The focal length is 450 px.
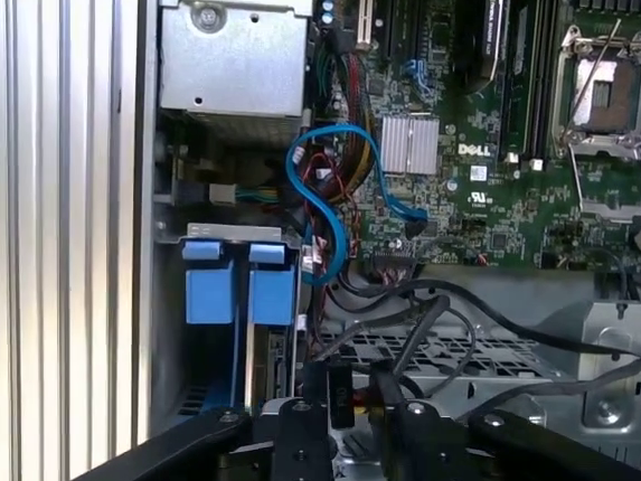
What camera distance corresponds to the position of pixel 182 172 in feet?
0.737

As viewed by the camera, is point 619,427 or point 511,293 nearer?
point 619,427

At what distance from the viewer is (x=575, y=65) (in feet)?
1.159

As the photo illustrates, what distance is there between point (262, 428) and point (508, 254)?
0.311 metres

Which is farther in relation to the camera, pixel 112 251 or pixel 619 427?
pixel 112 251

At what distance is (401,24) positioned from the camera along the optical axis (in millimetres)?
336

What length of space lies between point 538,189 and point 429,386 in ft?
0.622

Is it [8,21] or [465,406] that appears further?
[8,21]

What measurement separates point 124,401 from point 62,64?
0.898ft

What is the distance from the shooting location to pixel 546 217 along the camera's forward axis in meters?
0.367

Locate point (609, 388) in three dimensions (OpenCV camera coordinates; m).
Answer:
(0.193, 0.099, 0.296)

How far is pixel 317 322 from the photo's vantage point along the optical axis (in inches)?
13.80

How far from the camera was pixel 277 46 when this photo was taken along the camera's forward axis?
0.634 ft

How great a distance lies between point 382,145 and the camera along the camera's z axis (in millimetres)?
338

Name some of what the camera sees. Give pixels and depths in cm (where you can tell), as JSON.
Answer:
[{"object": "loose black cables", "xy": [499, 320]}, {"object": "blue cable", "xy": [339, 239]}, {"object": "motherboard", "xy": [480, 137], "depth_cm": 35.3}, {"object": "disk wire", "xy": [342, 388]}]

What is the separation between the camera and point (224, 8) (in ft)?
0.621

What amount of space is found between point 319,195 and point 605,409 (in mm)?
241

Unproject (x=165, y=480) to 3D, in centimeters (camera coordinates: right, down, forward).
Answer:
(-3.1, 4.7, 8.6)
